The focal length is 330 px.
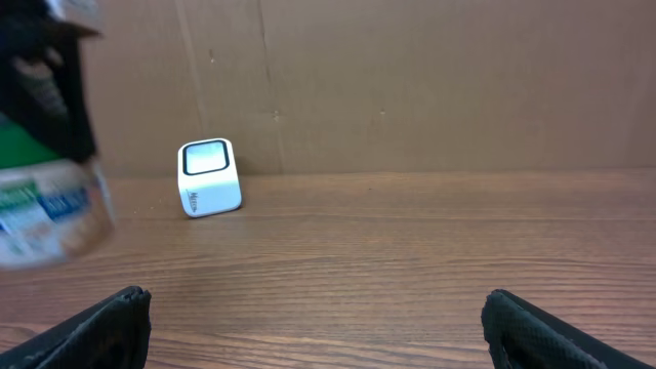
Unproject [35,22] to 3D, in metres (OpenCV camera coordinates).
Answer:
(-0.150, -0.083, 0.170)

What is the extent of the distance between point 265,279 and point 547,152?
1.709ft

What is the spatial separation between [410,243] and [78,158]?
356 mm

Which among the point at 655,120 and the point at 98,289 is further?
the point at 655,120

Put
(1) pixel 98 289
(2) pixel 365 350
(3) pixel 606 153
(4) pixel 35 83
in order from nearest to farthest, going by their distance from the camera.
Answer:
1. (4) pixel 35 83
2. (2) pixel 365 350
3. (1) pixel 98 289
4. (3) pixel 606 153

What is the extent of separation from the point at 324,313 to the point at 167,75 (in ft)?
1.70

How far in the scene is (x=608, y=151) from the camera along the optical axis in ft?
1.84

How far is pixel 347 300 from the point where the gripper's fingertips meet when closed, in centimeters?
26.6

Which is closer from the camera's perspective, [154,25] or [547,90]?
[547,90]

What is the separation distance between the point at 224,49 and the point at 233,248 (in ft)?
1.14

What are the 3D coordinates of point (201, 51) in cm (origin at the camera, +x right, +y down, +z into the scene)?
(-21.7, -23.1, 58.1)

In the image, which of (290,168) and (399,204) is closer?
(399,204)

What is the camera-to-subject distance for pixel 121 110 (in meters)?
0.65

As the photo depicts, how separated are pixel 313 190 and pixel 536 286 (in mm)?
356

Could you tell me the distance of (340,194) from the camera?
0.56m

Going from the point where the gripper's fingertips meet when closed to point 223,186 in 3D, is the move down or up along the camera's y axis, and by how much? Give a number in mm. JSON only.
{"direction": "up", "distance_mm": 31}

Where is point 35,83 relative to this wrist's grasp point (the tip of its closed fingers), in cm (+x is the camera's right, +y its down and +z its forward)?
(-15.0, -8.6, 7.6)

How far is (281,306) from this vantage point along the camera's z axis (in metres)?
0.34

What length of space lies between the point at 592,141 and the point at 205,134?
2.277 feet

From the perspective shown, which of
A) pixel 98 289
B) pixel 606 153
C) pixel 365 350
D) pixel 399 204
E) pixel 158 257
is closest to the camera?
pixel 365 350

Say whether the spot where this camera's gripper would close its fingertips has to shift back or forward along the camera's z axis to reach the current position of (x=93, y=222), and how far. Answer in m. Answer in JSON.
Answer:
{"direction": "forward", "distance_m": 0.116}

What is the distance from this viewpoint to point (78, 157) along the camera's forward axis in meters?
0.20

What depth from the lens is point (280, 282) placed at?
1.237 feet

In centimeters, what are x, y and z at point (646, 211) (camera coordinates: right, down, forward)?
(43.7, 3.9, 44.9)

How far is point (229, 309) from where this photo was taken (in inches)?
13.60

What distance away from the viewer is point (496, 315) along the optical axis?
0.290 feet

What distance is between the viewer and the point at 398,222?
0.47 meters
